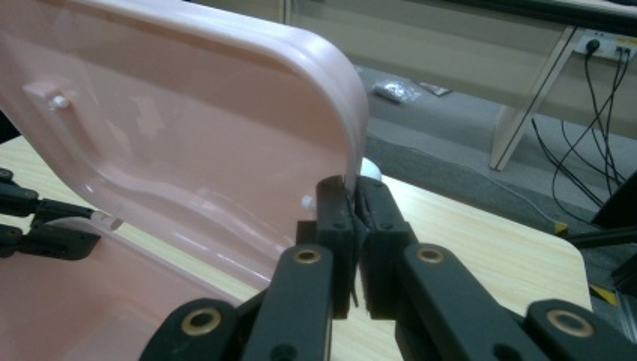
estimated 3D distance, the raised lid at pixel (187, 136) to point (618, 176): 73.5 inches
estimated 3D distance, point (36, 343) to point (510, 184): 63.8 inches
estimated 3D distance, point (499, 65) to point (582, 155): 30.6 inches
estimated 3D distance, point (421, 259) to point (86, 316): 12.7 inches
estimated depth of point (421, 259): 2.7 inches
the raised lid at pixel (187, 136) distance to camera: 7.6 inches
point (36, 343) camera range: 9.6 inches
depth of point (510, 184): 57.3 inches
